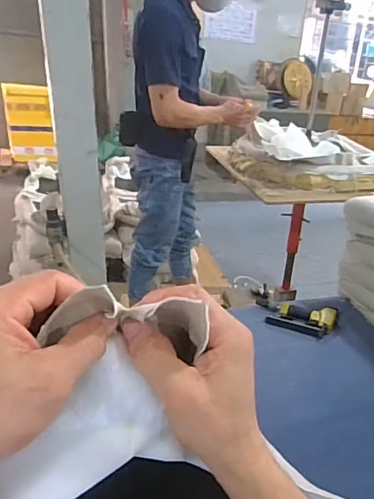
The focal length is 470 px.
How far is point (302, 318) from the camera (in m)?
1.405
